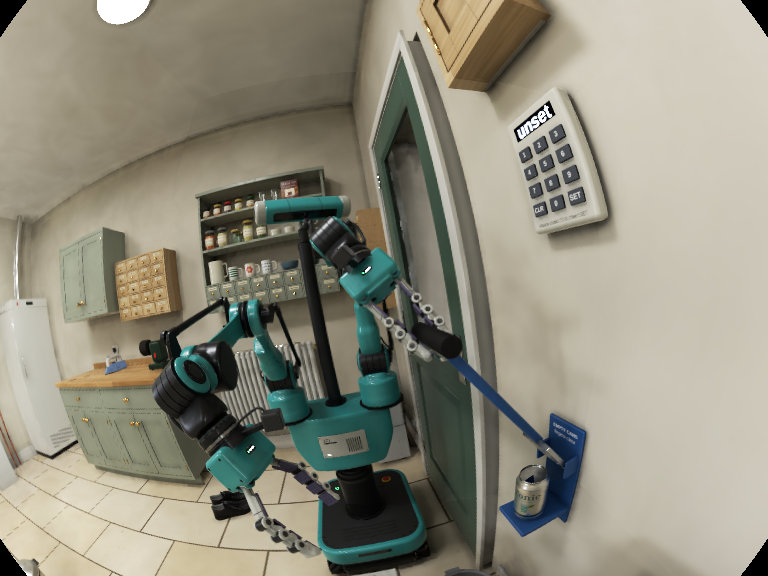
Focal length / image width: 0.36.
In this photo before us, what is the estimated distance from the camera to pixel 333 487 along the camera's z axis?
118.4cm

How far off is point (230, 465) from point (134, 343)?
2.650 meters

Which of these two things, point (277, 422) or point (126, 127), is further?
point (126, 127)

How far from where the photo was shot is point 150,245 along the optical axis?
1.814m

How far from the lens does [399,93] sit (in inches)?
32.10

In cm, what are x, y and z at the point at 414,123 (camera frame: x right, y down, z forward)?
(9.6, -51.7, 75.9)

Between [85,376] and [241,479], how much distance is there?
281.5cm

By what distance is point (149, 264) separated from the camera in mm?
1654

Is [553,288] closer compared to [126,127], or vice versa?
[553,288]

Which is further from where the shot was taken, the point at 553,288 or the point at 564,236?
the point at 553,288

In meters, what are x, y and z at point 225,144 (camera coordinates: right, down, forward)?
(-1.395, -1.263, 1.926)

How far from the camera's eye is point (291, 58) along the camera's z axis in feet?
4.487

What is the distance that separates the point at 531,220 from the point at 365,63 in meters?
1.629

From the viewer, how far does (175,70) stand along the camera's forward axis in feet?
3.421

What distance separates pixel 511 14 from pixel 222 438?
68.2cm

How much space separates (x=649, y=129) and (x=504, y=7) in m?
0.254

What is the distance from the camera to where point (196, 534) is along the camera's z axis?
88.4 cm

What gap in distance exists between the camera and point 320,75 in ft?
5.353

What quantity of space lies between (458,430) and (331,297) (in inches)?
57.30

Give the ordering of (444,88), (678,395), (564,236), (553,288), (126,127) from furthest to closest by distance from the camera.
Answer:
(126,127) > (444,88) > (553,288) > (564,236) > (678,395)

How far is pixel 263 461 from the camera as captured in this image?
0.885ft

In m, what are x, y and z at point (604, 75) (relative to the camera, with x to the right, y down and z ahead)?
(0.279, -0.269, 0.193)

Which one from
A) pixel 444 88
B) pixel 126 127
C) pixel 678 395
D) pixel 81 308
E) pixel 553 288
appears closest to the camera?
pixel 678 395
